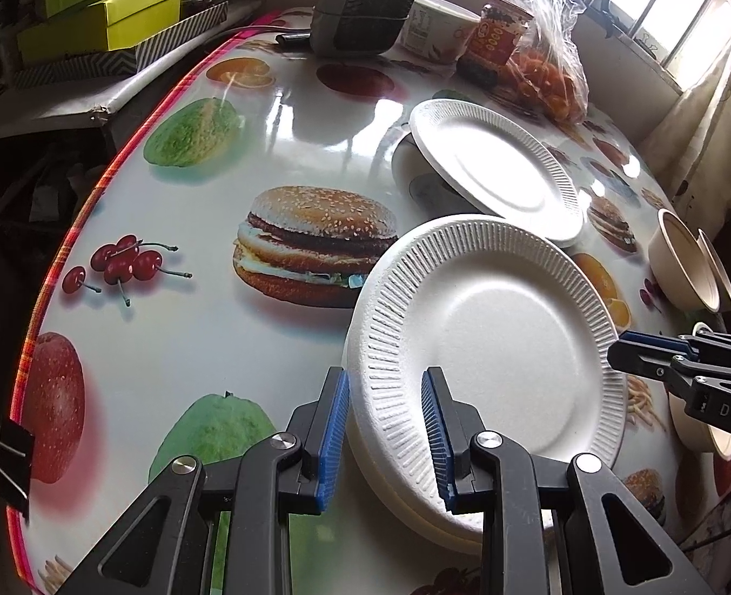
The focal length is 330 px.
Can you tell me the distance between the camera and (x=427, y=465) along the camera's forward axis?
11.8 cm

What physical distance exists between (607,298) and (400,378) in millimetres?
206

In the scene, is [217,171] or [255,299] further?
[217,171]

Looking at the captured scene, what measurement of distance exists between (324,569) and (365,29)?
44.6 cm

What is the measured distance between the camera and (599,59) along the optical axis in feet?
1.506

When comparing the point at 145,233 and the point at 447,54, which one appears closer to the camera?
the point at 145,233

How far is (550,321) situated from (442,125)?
0.607 ft

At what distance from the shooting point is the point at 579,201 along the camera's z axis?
25.6cm

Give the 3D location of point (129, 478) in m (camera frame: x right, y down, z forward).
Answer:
(-0.107, 0.081, 0.104)

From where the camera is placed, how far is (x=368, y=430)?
4.65 inches

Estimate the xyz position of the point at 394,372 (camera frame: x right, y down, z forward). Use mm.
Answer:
(12, 31, 135)

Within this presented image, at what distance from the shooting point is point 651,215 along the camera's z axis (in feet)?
1.124

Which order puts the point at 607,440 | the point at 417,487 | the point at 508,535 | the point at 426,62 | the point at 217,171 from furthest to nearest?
the point at 426,62
the point at 217,171
the point at 607,440
the point at 417,487
the point at 508,535

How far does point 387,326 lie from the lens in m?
0.143

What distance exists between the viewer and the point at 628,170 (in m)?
0.395

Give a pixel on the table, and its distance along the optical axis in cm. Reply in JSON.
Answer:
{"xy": [299, 136], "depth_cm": 22.4}

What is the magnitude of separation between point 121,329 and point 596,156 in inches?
22.50

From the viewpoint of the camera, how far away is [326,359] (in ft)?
0.504
